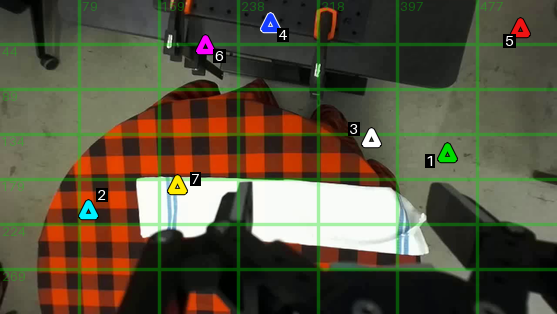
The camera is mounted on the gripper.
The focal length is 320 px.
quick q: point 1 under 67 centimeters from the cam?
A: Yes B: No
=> B
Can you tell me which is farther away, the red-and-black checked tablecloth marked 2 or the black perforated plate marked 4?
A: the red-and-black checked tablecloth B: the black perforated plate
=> A
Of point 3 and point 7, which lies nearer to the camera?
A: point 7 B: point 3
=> A
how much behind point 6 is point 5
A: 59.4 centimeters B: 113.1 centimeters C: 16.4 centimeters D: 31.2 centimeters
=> A
